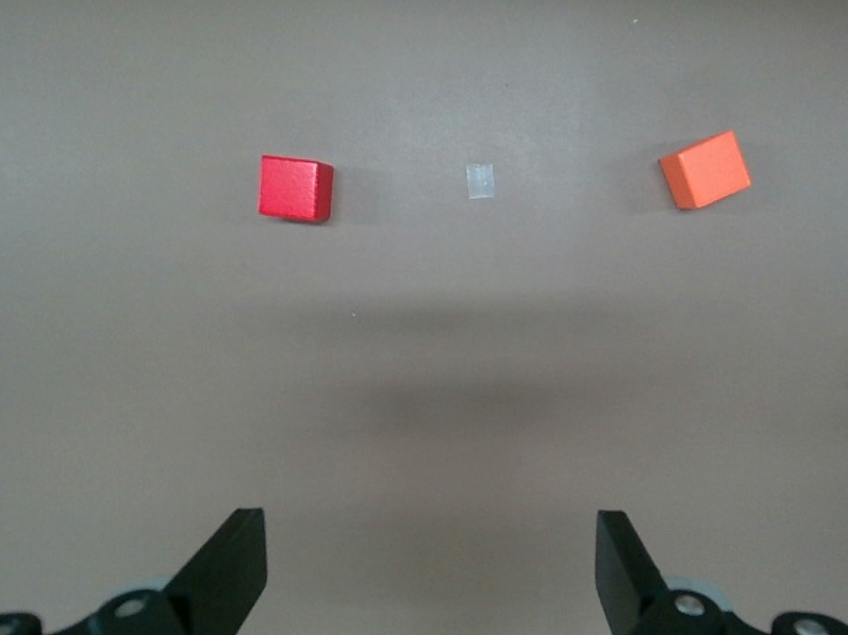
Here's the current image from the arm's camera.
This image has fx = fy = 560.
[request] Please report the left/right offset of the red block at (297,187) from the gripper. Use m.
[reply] Left 0.134 m
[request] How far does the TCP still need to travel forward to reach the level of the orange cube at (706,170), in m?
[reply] 0.314 m
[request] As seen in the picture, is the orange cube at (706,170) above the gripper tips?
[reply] Yes
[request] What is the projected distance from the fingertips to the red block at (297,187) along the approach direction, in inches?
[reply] 12.6 in
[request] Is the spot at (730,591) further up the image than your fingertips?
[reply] No
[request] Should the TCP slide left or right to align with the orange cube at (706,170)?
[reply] Right
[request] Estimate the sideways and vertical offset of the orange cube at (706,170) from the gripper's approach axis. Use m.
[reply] Right 0.207 m, then up 0.152 m
